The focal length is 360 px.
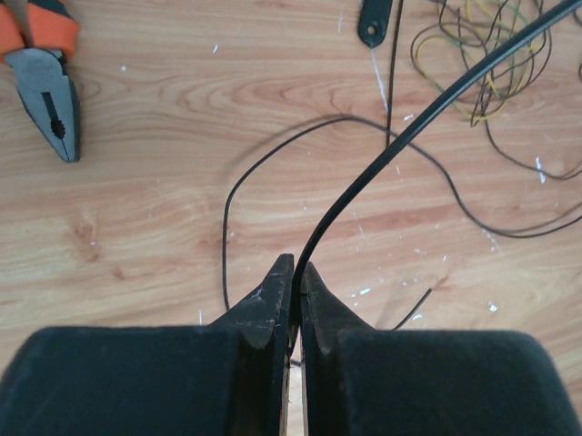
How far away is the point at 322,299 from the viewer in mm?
98

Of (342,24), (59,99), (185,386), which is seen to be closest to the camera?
(185,386)

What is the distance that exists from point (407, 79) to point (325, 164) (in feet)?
0.354

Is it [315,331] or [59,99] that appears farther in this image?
[59,99]

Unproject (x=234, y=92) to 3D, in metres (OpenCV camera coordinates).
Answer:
(-0.046, -0.095, 0.260)

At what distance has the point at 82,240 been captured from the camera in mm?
232

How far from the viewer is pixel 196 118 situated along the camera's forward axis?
25.2 centimetres

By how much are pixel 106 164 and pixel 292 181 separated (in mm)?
130

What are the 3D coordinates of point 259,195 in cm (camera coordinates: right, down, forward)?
(-2.8, -1.9, 26.6)

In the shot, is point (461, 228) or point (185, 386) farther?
point (461, 228)

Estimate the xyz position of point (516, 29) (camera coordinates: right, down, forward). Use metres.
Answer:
(0.211, -0.184, 0.336)

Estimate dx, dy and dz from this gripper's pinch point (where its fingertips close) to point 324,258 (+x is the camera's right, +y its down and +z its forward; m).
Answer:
(0.023, 0.011, 0.133)

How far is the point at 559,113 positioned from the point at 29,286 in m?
0.479

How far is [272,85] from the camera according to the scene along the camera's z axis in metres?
0.268

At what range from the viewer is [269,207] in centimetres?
26.9

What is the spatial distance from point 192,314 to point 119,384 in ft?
0.777

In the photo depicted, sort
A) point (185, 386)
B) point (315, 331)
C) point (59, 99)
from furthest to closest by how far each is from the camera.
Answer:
point (59, 99), point (315, 331), point (185, 386)

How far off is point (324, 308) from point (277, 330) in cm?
1.7

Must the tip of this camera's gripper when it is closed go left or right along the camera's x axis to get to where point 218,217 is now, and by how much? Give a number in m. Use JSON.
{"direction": "left", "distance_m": 0.056}

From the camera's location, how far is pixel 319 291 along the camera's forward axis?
4.11 inches

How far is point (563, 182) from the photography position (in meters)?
0.357

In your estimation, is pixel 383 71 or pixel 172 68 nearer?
pixel 172 68

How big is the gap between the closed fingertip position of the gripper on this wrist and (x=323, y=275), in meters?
0.137

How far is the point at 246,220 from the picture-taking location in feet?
0.866

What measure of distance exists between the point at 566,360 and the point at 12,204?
1.651 feet

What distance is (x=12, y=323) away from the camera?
22.2 cm

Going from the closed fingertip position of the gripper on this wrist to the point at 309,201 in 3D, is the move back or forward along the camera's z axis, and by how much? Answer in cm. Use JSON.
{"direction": "forward", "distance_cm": 12.9}
